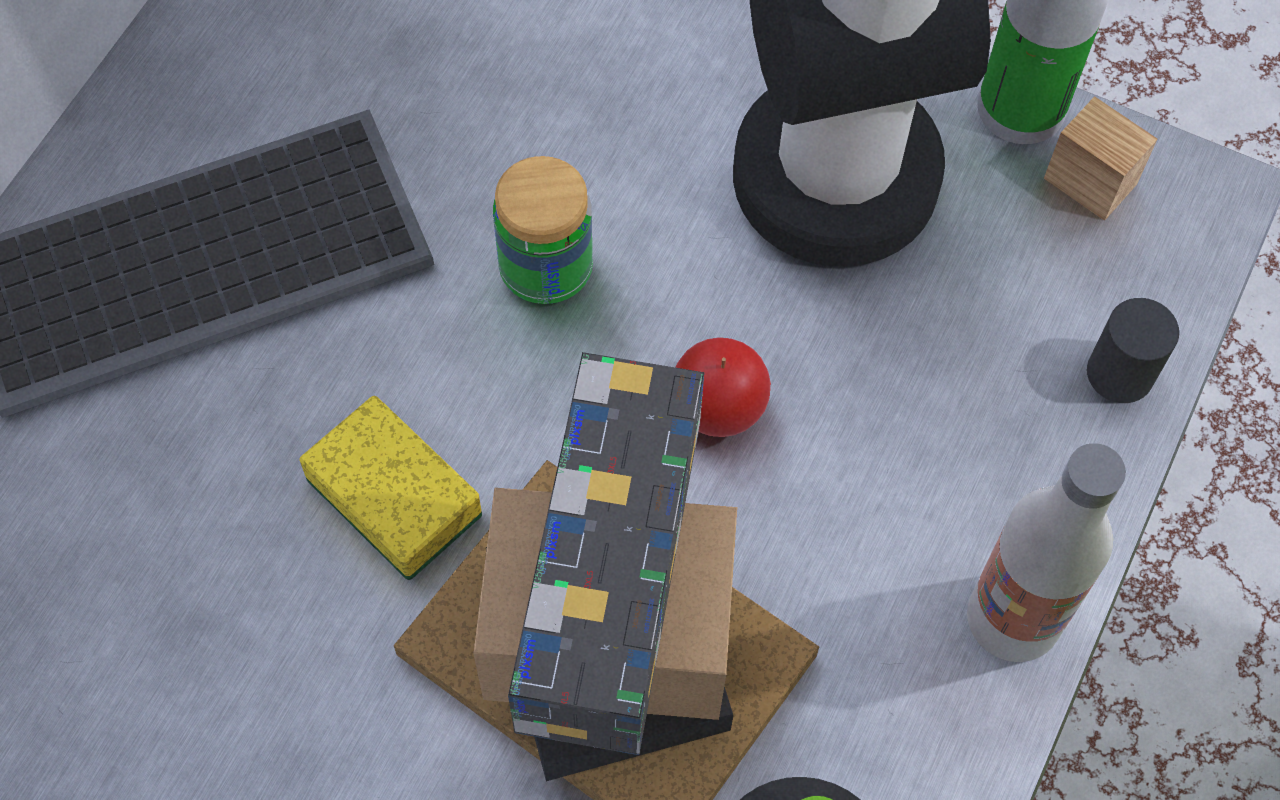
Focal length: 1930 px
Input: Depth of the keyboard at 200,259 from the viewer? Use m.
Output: Roughly 1.30m
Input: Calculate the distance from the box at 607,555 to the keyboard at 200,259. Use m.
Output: Roughly 0.44m
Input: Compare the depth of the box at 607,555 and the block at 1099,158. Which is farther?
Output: The block
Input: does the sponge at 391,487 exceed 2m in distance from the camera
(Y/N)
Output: N
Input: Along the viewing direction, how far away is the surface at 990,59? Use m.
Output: Roughly 1.33m
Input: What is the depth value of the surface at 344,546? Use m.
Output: Roughly 1.23m
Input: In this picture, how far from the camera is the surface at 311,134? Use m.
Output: Roughly 1.35m
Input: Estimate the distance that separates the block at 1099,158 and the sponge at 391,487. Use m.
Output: Roughly 0.52m
